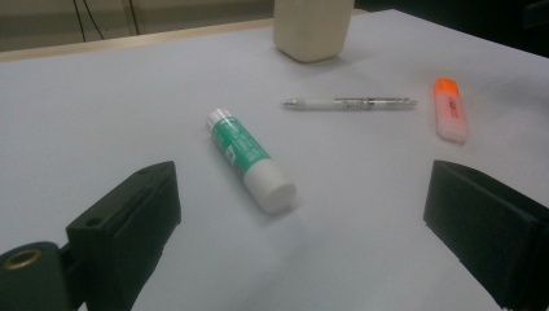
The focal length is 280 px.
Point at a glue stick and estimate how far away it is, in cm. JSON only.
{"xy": [269, 184], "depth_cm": 17.4}
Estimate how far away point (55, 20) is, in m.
1.12
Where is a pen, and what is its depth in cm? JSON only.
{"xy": [368, 103], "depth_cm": 29.0}
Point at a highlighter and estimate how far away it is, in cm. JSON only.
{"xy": [451, 113], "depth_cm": 27.7}
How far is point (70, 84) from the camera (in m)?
0.29
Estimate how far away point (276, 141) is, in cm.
24.5
